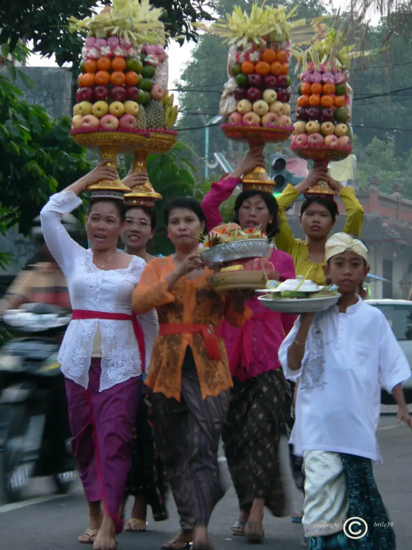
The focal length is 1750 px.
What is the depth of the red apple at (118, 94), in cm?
1177.4
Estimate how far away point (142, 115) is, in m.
12.16
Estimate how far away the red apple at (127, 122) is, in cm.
1179.9
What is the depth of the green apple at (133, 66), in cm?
1186.1
